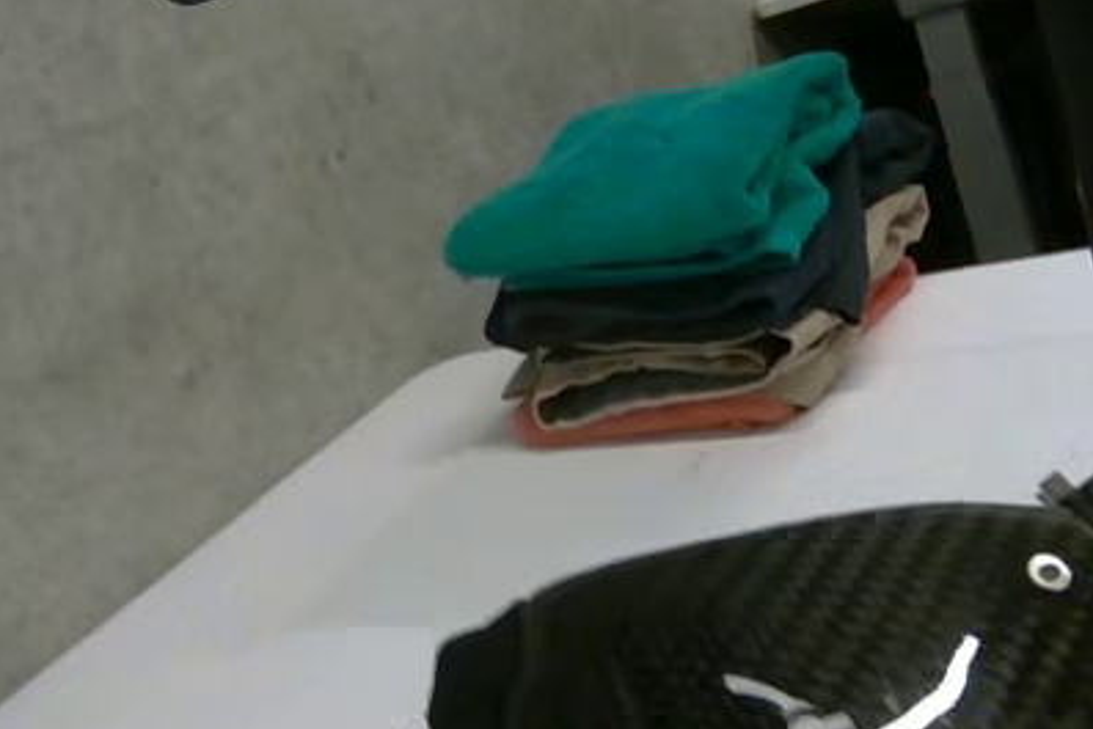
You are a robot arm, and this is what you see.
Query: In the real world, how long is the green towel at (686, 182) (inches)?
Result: about 9.3 in
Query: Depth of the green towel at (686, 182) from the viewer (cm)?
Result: about 57.0 cm
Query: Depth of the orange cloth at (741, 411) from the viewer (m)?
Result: about 0.610 m
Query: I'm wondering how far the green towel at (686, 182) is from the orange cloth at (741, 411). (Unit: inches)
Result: about 5.4 in
